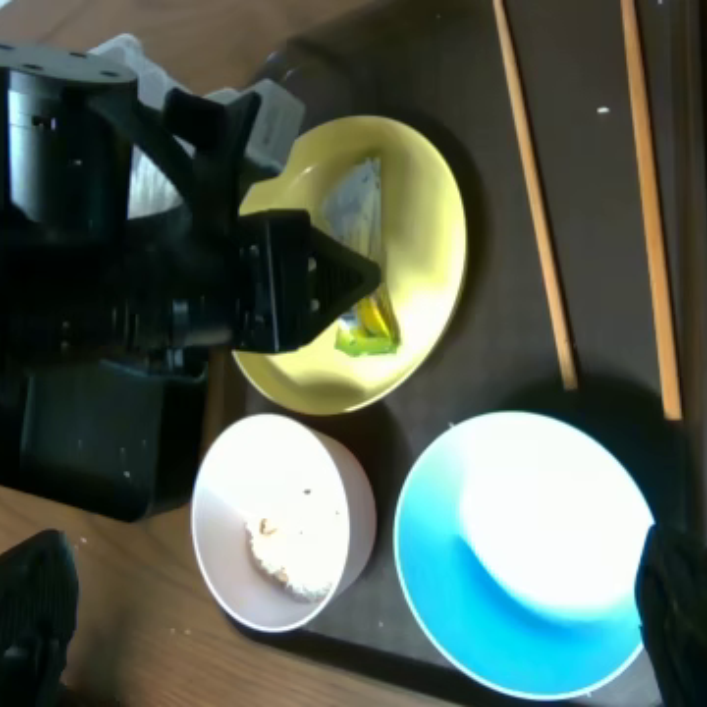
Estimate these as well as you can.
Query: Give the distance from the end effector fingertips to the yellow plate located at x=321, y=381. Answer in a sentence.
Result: I estimate 309 mm.
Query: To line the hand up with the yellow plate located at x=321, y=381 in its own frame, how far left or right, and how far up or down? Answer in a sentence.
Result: The in-plane displacement from the gripper axis to the yellow plate located at x=321, y=381 amounts to 16 mm left and 114 mm down.
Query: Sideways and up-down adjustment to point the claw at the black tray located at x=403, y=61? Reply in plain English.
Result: Needs 35 mm right and 71 mm up to point at the black tray.
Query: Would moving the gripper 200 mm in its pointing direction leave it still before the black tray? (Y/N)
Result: Y
